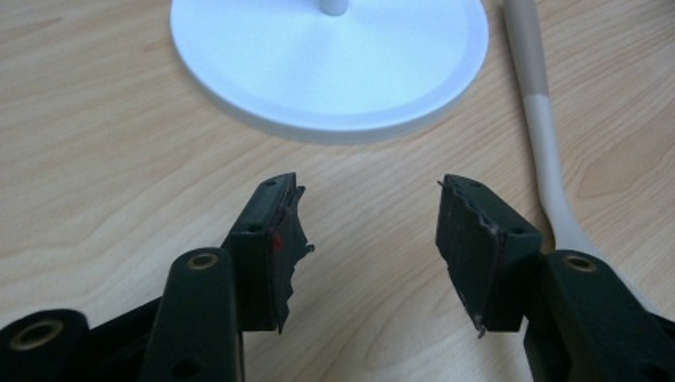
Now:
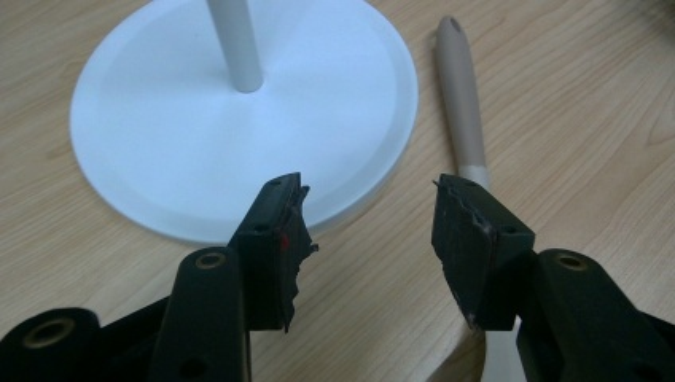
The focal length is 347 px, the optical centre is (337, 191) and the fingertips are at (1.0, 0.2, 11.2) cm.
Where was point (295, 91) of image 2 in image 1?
[375, 20]
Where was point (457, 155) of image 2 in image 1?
[524, 87]
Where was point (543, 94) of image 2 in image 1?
[599, 54]
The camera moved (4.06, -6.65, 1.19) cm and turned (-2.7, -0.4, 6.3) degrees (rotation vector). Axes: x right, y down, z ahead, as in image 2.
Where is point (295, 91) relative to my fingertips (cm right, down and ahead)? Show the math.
In image 1: (375, 20)
Lens distortion: small
With the camera's turn undone = (375, 20) rotated by (2.7, 0.4, -6.3) degrees = (358, -4)
Disparity in y = -4 - 91 = -95 px
Pixels from centre = -4 - 191 = -195 px
Depth = (focal length · move down - pixels from centre · move ahead) / disparity = (347 · (-6.65) - (-195) · 1.19) / (-95) = (-2307.55 - (-232.05)) / (-95) = -2075.5 / (-95) = 21.8 cm
Right of the camera = (x - centre x) · depth / focal length = (295 - 337) · 21.8 / 347 = -2.6 cm
Down from the camera = (y - centre y) · depth / focal length = (91 - 191) · 21.8 / 347 = -6.3 cm
From the fingertips = (right, down, depth) - fingertips = (-2.6, -6.3, 21.8) - (1.0, 0.2, 11.2) = (-3.6, -6.5, 10.6) cm
Would closing now pinch that exact spot? no
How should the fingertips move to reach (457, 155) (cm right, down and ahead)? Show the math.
In image 1: (524, 87)
Lens distortion: small
With the camera's turn undone = (524, 87) rotated by (2.7, 0.4, -6.3) degrees = (517, 48)
Disparity in y = 48 - 155 = -107 px
Pixels from centre = 48 - 191 = -143 px
Depth = (focal length · move down - pixels from centre · move ahead) / disparity = (347 · (-6.65) - (-143) · 1.19) / (-107) = (-2307.55 - (-170.17)) / (-107) = -2137.38 / (-107) = 20.0 cm
Right of the camera = (x - centre x) · depth / focal length = (457 - 337) · 20.0 / 347 = 6.9 cm
Down from the camera = (y - centre y) · depth / focal length = (155 - 191) · 20.0 / 347 = -2.1 cm
From the fingertips = (right, down, depth) - fingertips = (6.9, -2.1, 20.0) - (1.0, 0.2, 11.2) = (5.9, -2.3, 8.8) cm
Would closing now pinch that exact spot? no
